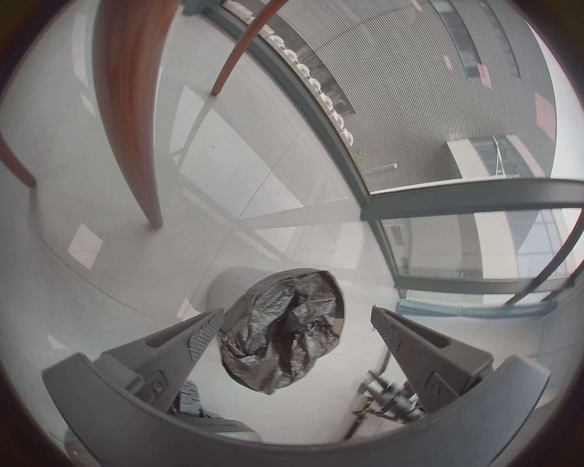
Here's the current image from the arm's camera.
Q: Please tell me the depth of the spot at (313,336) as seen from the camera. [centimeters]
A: around 25.5 centimetres
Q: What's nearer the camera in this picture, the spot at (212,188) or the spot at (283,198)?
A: the spot at (212,188)
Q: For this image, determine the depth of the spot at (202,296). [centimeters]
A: around 35.4 centimetres
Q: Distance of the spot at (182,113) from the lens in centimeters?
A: around 28.5 centimetres
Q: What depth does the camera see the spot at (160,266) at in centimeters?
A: around 28.7 centimetres
